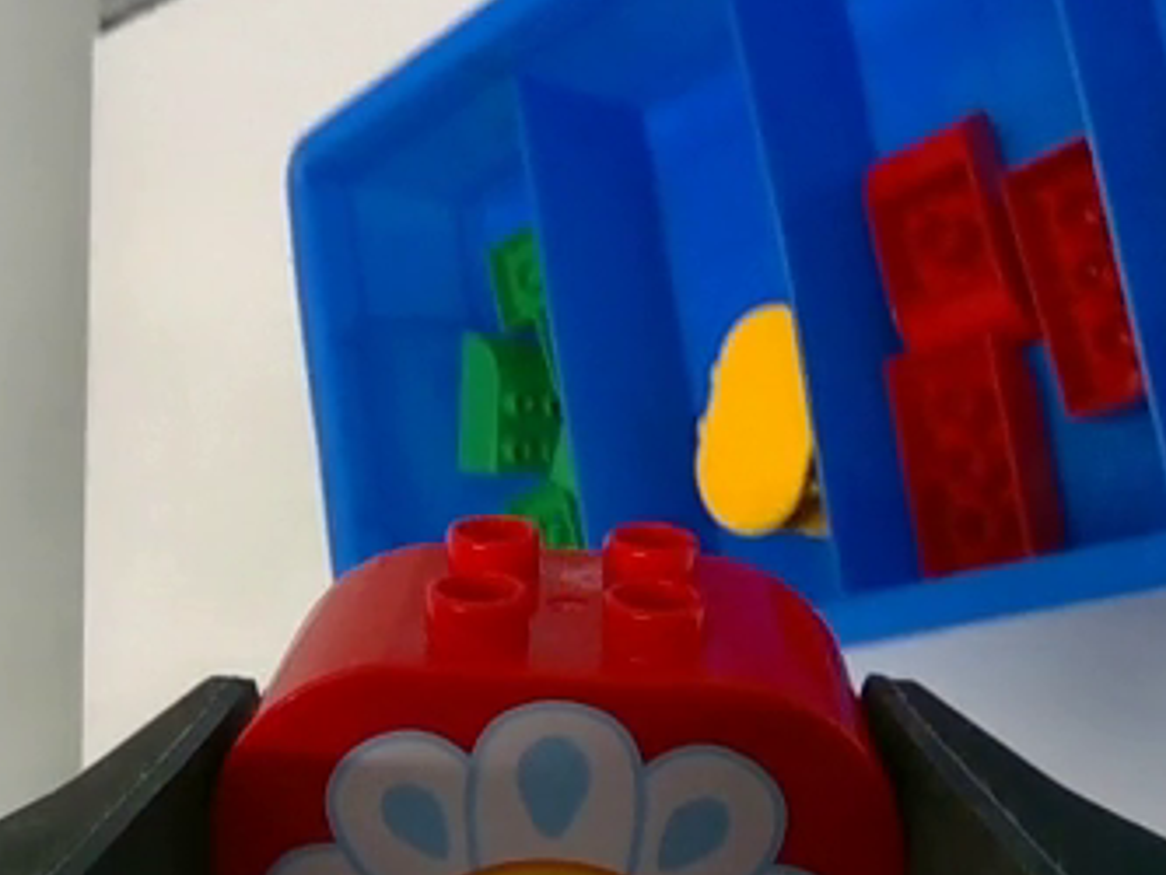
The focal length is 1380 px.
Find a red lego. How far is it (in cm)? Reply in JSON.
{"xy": [547, 792], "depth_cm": 11.8}
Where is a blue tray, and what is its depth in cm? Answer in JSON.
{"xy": [751, 33], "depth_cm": 36.1}
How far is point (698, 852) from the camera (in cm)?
12.0
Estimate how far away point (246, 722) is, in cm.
12.1
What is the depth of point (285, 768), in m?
0.119
